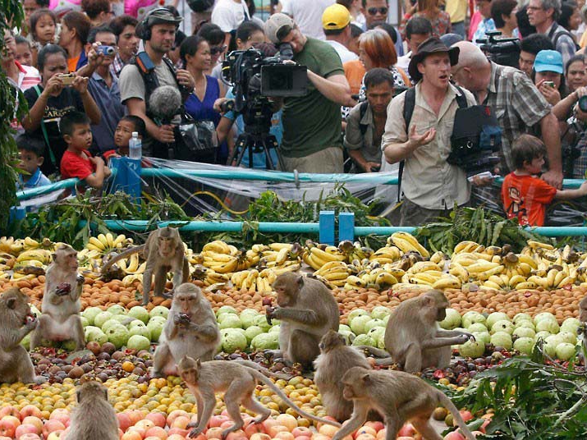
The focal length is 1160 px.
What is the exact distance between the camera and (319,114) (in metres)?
13.2

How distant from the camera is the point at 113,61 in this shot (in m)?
13.6

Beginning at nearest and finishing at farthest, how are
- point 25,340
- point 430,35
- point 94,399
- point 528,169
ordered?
point 94,399, point 25,340, point 528,169, point 430,35

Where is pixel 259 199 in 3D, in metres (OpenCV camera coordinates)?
(-0.36, -0.22, 12.43)

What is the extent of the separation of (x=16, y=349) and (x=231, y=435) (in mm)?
1876

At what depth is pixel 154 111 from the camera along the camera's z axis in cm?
1286

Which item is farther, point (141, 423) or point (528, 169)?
point (528, 169)

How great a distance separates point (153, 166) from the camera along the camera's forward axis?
42.6 ft

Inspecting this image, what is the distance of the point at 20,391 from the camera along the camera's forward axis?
7.37 meters

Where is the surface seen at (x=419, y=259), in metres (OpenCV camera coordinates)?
(1.20, 0.38, 11.01)

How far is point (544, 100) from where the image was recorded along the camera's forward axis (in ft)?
40.6

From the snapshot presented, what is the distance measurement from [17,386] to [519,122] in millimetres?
6917

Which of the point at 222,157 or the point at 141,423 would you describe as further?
the point at 222,157

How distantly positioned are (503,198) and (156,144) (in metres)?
4.00

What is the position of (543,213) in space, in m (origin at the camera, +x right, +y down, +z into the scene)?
(2.61, -0.06, 12.06)

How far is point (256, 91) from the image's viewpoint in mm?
12840

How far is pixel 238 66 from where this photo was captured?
1294cm

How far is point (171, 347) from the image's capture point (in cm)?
754

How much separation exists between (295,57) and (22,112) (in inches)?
124

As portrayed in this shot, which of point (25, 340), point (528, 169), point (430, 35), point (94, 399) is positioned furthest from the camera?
point (430, 35)

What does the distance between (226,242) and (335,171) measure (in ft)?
7.22

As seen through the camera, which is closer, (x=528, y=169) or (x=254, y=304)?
(x=254, y=304)

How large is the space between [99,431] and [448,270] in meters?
5.77
